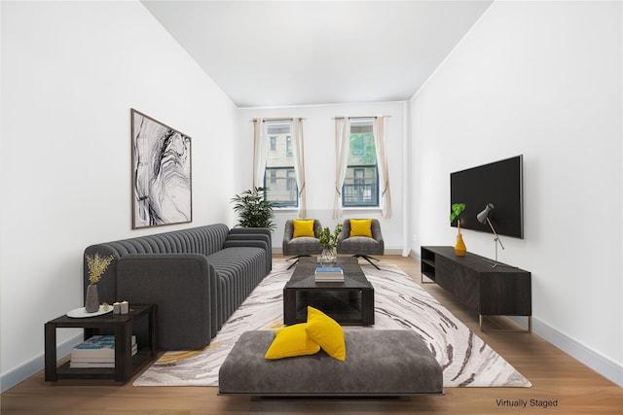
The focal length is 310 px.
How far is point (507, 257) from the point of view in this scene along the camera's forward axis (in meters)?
3.14

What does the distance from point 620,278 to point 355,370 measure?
1792mm

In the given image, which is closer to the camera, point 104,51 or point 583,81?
point 583,81

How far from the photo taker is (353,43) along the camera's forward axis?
4215 millimetres

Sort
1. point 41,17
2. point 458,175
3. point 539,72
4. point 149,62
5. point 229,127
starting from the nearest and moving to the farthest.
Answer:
point 41,17, point 539,72, point 149,62, point 458,175, point 229,127

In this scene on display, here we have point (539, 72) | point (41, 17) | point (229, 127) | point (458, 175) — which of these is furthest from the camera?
point (229, 127)

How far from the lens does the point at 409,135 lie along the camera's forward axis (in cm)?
661

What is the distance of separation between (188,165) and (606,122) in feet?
14.4

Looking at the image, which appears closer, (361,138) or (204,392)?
(204,392)

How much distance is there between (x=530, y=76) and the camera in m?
2.79

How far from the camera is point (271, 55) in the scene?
4539mm

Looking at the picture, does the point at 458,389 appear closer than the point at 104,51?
Yes

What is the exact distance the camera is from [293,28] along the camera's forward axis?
3.86 m

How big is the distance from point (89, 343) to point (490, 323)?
3.39 m

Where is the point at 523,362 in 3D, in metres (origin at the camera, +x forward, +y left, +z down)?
(2.25, -1.54, 1.13)

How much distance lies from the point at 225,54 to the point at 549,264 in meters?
4.62

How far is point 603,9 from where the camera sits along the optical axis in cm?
207

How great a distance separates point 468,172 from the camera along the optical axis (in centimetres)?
379

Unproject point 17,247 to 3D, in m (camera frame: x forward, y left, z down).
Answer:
(2.00, 1.90, 0.26)

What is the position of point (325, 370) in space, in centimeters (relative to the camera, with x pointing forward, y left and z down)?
(169, -8, 90)

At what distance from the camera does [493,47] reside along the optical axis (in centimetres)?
339

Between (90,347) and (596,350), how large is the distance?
3482 mm

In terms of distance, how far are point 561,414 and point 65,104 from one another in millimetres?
3836
